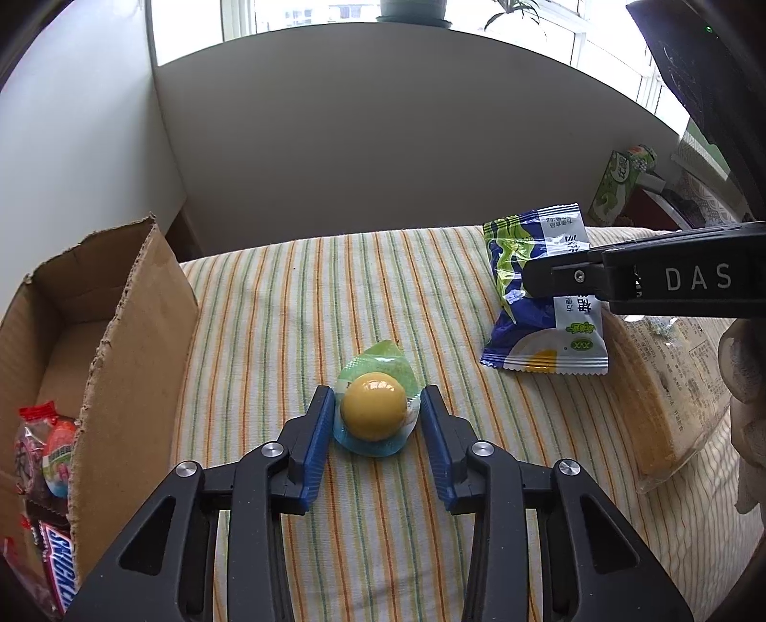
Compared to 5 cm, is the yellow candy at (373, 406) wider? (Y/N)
N

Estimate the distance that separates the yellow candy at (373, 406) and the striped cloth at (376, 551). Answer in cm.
approx 5.9 cm

